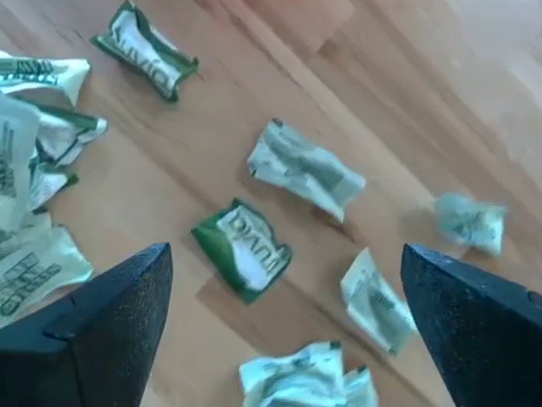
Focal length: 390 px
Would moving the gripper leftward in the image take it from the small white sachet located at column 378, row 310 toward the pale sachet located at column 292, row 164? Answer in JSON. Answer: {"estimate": "yes"}
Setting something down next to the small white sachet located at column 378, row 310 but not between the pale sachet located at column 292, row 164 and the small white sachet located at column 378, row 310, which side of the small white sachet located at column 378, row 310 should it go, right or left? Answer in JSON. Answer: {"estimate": "right"}
